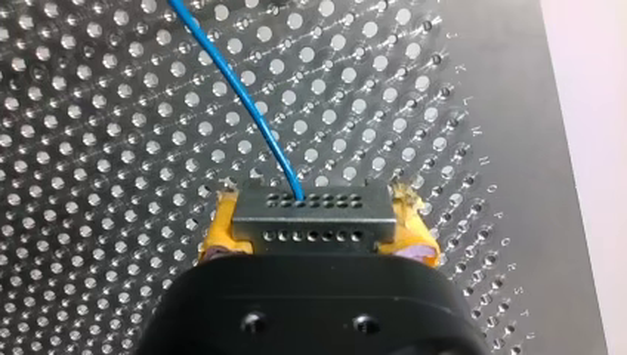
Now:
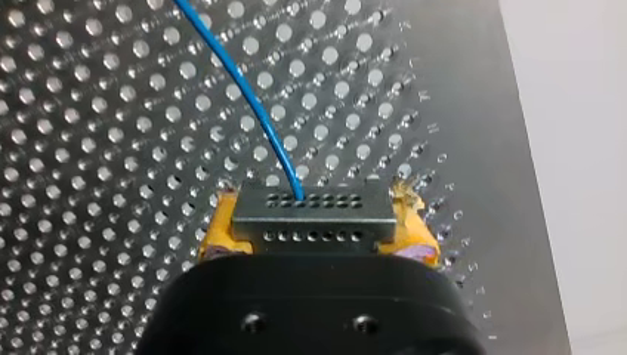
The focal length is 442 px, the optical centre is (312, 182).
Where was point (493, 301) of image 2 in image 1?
[530, 298]
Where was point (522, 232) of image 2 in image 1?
[560, 233]
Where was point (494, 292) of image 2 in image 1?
[532, 290]
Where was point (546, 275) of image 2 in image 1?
[582, 274]
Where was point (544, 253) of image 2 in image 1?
[581, 253]
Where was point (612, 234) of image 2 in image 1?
out of view
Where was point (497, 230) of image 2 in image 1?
[536, 231]
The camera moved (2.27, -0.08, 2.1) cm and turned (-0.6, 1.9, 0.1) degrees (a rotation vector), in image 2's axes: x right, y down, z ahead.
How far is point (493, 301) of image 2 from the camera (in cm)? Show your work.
Match in image 1: (530, 298)
Lens distortion: small
With the camera's turn undone = (530, 298) rotated by (0.6, -1.9, -0.1) degrees = (512, 291)
Disparity in x = 512 - 493 = 19 px
Pixels from centre = 512 - 312 = 200 px
Depth = (focal length · move right - pixels from centre · move ahead) / disparity = (442 · 2.27 - 200 · 2.1) / 19 = (1003.34 - 420) / 19 = 583.34 / 19 = 30.7 cm
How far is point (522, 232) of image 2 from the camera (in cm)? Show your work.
Match in image 1: (560, 233)
Lens distortion: small
With the camera's turn undone = (560, 233) rotated by (0.6, -1.9, -0.1) degrees = (541, 227)
Disparity in x = 541 - 522 = 19 px
Pixels from centre = 541 - 312 = 229 px
Depth = (focal length · move right - pixels from centre · move ahead) / disparity = (442 · 2.27 - 229 · 2.1) / 19 = (1003.34 - 480.9) / 19 = 522.44 / 19 = 27.5 cm
